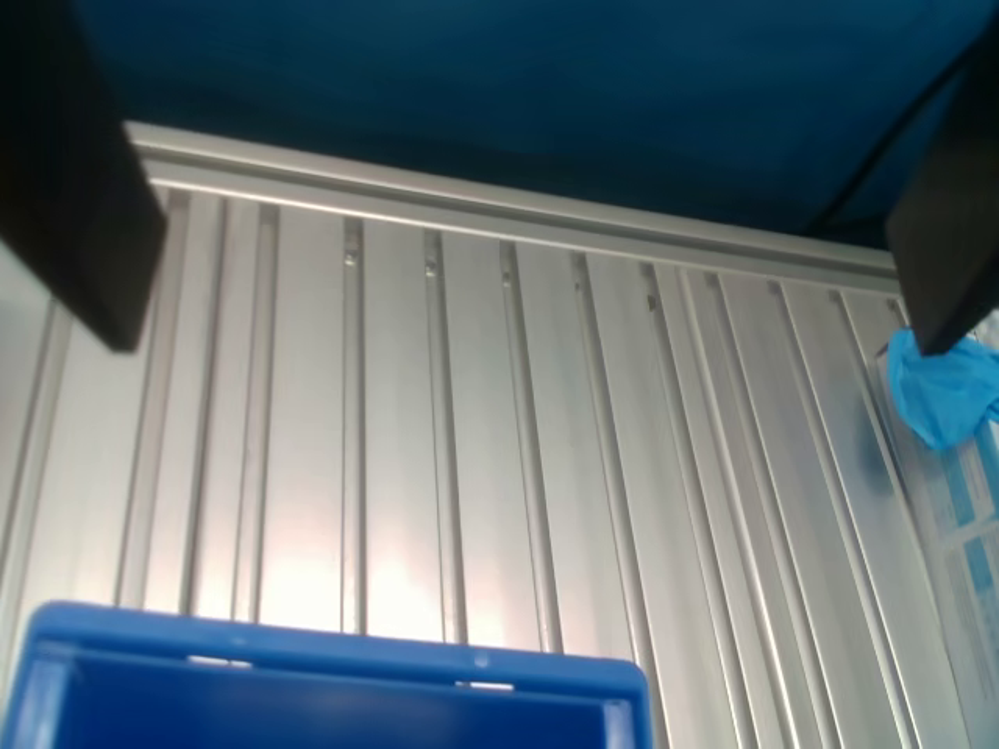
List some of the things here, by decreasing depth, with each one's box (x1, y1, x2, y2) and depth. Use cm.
- light blue glove: [888, 329, 999, 449], 45.0 cm
- blue plastic bin: [0, 604, 651, 749], 22.1 cm

